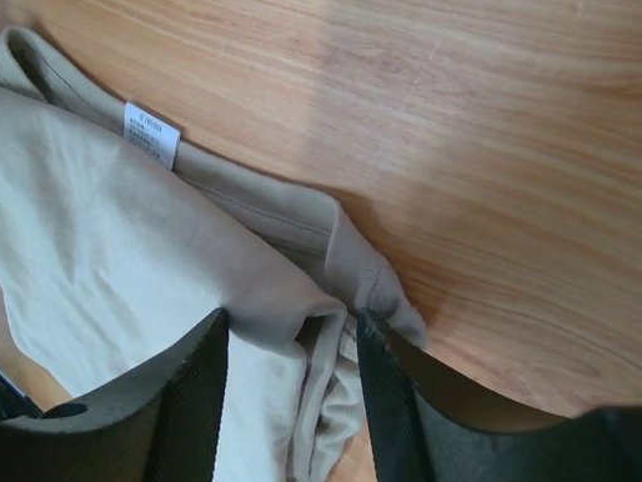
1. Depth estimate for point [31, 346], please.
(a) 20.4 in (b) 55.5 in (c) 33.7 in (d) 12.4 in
(d) 12.4 in
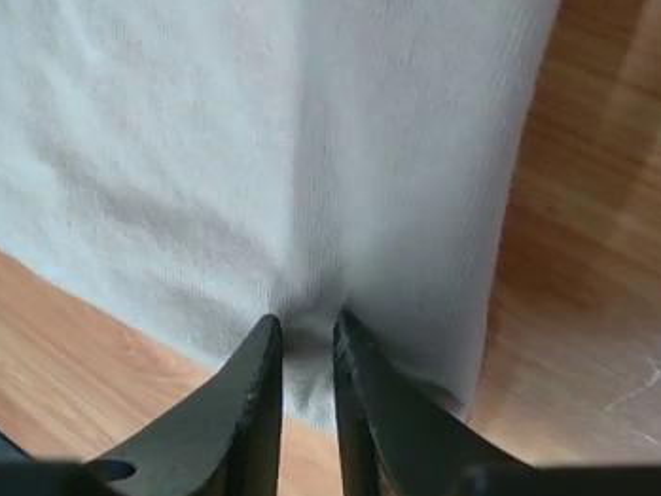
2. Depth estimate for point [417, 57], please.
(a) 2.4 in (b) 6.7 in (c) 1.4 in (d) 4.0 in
(d) 4.0 in
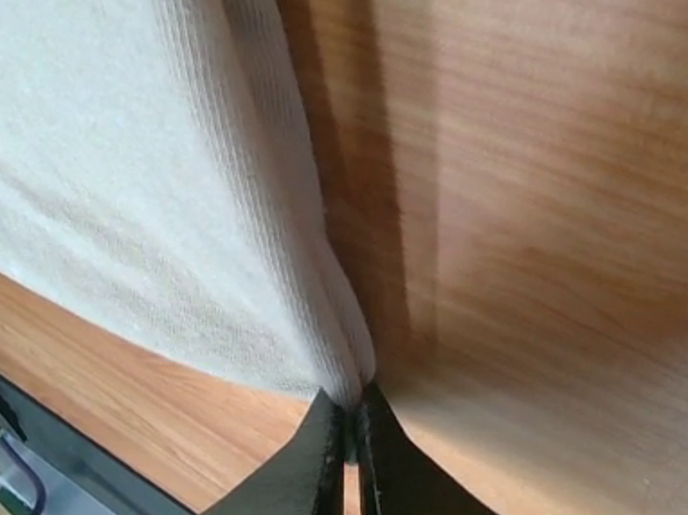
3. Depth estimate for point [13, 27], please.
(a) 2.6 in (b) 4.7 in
(b) 4.7 in
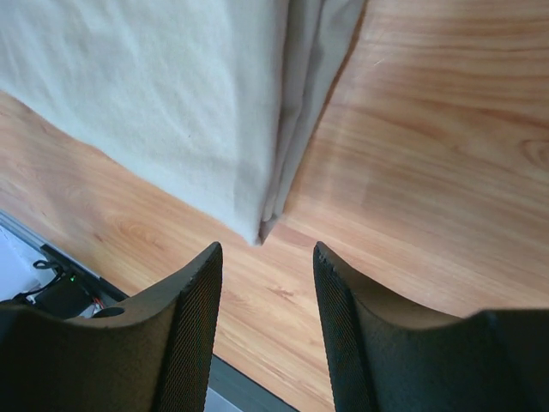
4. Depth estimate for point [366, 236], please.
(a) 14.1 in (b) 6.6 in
(b) 6.6 in
